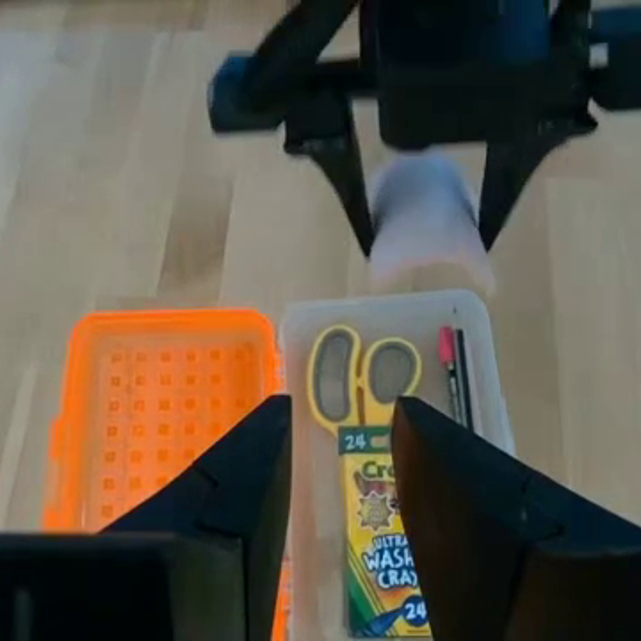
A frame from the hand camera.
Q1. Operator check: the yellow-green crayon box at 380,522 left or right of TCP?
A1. Right.

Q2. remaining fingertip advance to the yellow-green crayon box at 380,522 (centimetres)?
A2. About 16.5 cm.

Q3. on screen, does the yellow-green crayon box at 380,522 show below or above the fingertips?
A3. Below.

